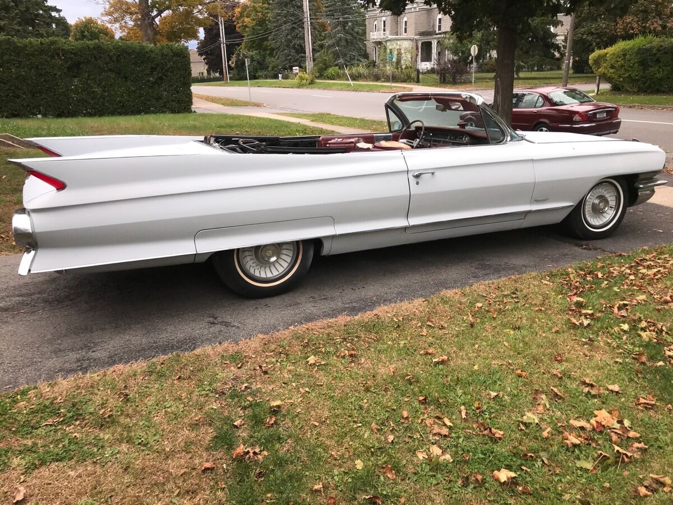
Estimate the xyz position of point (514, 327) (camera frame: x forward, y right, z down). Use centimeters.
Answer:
(377, 122, 51)

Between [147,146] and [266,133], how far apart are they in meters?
9.20

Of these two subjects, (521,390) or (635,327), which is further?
(635,327)

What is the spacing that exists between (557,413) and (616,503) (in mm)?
593

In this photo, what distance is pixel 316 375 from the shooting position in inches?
127

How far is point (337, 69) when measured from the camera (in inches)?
2000

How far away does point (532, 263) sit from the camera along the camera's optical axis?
5117mm

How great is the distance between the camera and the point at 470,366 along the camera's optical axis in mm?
3309

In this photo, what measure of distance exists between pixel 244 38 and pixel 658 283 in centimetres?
7737

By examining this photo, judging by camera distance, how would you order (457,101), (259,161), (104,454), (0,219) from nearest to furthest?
1. (104,454)
2. (259,161)
3. (457,101)
4. (0,219)

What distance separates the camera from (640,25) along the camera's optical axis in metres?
32.4

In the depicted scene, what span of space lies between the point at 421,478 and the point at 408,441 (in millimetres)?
238

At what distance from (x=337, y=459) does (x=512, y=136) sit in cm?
368

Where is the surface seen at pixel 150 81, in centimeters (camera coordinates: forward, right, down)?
(2089, -708, -650)

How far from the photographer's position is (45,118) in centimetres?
1925

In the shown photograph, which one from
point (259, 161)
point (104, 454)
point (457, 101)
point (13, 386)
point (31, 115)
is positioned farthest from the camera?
point (31, 115)

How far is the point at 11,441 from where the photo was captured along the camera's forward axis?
8.86 ft

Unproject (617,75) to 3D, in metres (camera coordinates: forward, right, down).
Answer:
(26.94, 13.74, -8.66)

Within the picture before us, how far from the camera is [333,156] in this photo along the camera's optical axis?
4207 mm

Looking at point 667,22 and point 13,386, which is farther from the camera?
point 667,22

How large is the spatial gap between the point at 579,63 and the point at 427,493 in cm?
4799

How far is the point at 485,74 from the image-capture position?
45844mm

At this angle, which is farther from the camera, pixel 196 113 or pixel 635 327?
pixel 196 113
